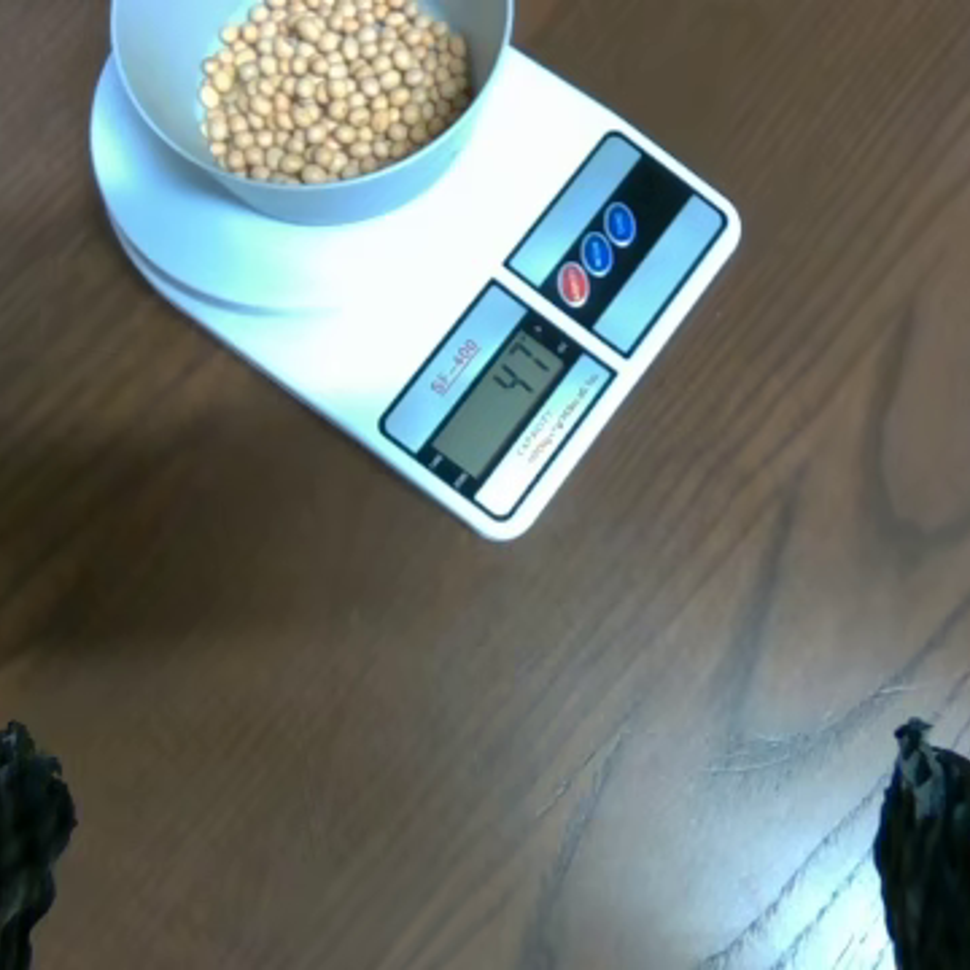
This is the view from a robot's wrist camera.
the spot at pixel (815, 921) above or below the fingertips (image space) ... below
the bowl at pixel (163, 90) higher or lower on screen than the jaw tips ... higher
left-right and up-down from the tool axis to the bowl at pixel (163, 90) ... left by 9.7 cm / up by 6.4 cm
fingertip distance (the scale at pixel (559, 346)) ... 22.9 cm
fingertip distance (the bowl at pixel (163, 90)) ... 25.4 cm
